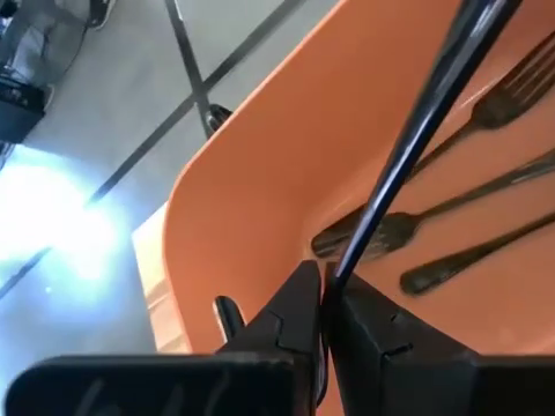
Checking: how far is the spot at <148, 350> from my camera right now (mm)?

Around 1677 mm.

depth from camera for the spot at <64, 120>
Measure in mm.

It's 2530 mm away.

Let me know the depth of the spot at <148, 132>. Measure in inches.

Roughly 75.4 in.

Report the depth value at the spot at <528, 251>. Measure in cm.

The depth is 20.7 cm.

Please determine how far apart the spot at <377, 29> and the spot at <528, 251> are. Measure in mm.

Roughly 149 mm in a straight line.

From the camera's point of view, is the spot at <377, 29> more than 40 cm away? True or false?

False.

